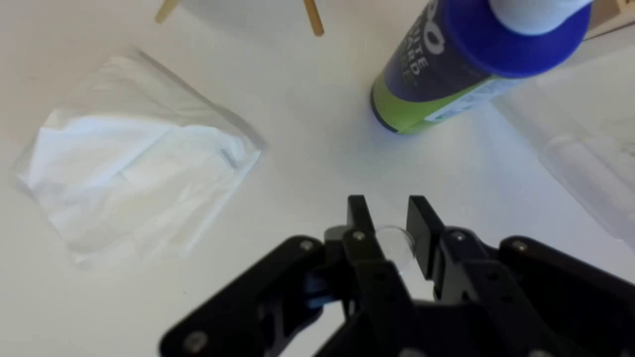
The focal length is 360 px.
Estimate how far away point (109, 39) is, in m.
0.251
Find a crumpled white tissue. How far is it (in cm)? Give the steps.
Position in the image: (144, 168)
Endpoints: (69, 252), (190, 86)
Size in the image = sqrt((190 - 69)**2 + (252 - 86)**2) = 205 px
Physical size ~ 13.5 cm
Distance from the camera = focal length * physical size / size in the image = 360 * 13.5 / 205 = 23.7 cm
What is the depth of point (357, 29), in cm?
26.1
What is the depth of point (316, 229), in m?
0.257
